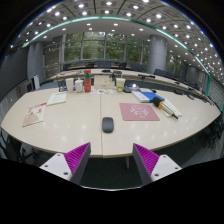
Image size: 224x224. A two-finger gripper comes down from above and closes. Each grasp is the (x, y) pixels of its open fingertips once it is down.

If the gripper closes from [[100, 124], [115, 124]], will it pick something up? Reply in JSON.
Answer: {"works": true}

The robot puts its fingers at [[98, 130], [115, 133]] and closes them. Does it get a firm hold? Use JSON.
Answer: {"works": false, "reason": "slips"}

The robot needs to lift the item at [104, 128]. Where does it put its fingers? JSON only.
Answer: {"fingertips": [[100, 124], [115, 125]]}

